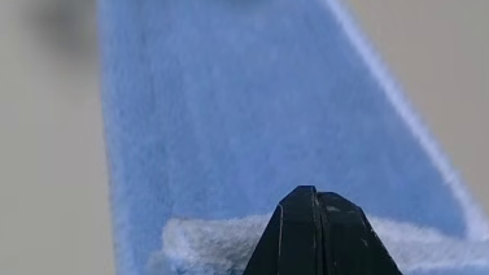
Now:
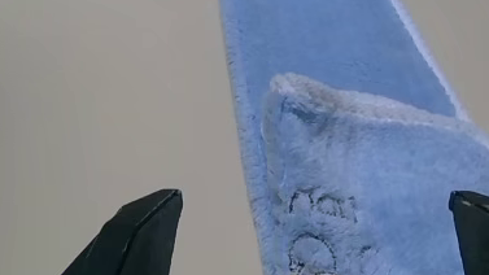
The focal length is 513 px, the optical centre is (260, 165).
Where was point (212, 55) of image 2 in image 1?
[81, 173]
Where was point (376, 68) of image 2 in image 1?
[334, 153]
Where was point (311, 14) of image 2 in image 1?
[234, 78]
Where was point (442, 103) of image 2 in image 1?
[440, 197]
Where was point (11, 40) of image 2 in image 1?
out of view
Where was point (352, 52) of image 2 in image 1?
[296, 132]
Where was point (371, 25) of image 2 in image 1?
[323, 80]
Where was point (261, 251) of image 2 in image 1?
out of view
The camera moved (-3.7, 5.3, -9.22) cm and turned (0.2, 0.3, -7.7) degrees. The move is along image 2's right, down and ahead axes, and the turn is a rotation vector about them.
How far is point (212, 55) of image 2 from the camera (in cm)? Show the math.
In image 1: (81, 173)
Lens distortion: small
Corrected for the turn = (81, 173) rotated by (-0.2, -0.3, 7.7) degrees = (78, 151)
Shift in x = 78 - 212 = -134 px
Pixels from centre = 78 - 260 = -182 px
Depth = (focal length · move right - pixels from centre · move ahead) / shift = (513 · (-3.7) - (-182) · (-9.22)) / (-134) = (-1898.1 - 1678.04) / (-134) = -3576.14 / (-134) = 26.7 cm
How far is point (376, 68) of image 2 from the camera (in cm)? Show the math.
In image 1: (334, 153)
Lens distortion: small
Corrected for the turn = (334, 153) rotated by (-0.2, -0.3, 7.7) degrees = (332, 165)
Shift in y = 165 - 68 = 97 px
Pixels from centre = 165 - 165 = 0 px
Depth = (focal length · move down - pixels from centre · move ahead) / shift = (513 · 5.3 - 0 · (-9.22)) / 97 = (2718.9 - 0) / 97 = 2718.9 / 97 = 28.0 cm
